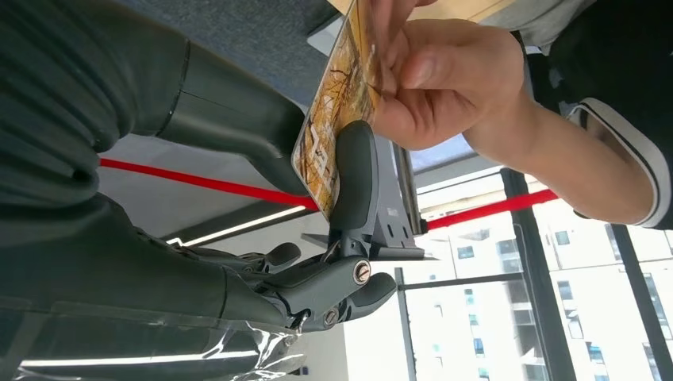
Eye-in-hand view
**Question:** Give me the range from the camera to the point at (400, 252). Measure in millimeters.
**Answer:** 1196

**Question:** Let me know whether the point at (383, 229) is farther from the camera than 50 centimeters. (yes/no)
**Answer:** Yes.

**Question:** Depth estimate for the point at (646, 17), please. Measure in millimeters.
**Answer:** 571

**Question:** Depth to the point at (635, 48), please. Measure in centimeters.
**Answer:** 57.6

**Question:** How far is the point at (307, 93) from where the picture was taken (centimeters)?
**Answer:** 200.5

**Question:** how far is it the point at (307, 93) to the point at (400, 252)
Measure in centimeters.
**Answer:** 120.3

